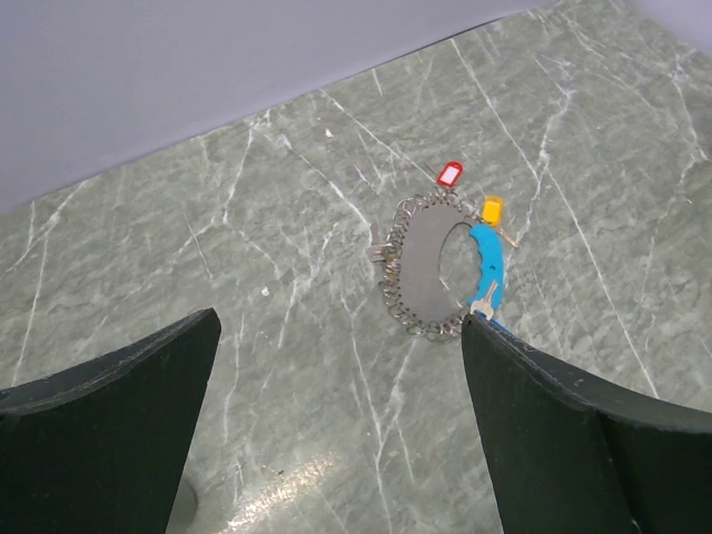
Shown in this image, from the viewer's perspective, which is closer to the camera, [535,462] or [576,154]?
[535,462]

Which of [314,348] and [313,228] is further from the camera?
[313,228]

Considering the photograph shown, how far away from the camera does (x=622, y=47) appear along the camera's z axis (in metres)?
0.697

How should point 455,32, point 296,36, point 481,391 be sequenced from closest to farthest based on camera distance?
point 481,391 → point 296,36 → point 455,32

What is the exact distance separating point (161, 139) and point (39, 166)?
150 mm

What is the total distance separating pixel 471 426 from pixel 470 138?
0.384 metres

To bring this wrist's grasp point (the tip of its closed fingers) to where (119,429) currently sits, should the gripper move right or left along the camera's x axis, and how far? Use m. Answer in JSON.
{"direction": "left", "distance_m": 0.043}

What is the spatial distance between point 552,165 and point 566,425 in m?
0.576

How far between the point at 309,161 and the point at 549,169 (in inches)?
12.53

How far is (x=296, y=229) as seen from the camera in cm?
53.2

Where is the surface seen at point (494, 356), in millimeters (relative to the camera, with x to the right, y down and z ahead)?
(37, 23, 114)

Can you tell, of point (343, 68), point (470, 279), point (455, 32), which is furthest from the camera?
point (455, 32)

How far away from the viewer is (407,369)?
1.468 ft

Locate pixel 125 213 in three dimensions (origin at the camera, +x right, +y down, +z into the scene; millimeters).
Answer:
(-291, -72, 548)

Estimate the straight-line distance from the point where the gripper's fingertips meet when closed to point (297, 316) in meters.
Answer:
0.334

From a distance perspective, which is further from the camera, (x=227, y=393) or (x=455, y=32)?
(x=455, y=32)

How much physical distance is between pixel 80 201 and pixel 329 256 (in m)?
0.336

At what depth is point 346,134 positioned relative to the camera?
0.610 m

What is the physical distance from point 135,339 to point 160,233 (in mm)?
137

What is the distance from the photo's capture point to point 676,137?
0.600m

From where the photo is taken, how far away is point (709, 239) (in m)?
0.519

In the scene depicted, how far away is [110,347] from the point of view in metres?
0.463

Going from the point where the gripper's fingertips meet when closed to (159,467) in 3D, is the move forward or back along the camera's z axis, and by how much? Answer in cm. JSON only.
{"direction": "back", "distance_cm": 4.1}

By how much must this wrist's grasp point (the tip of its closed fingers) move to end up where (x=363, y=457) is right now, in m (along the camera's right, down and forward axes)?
(0.014, 0.159, 0.258)

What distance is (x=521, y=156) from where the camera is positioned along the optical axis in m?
0.587

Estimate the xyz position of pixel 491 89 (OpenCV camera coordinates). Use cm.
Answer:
(20.5, -27.1, 65.1)

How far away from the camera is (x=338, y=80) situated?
664 mm
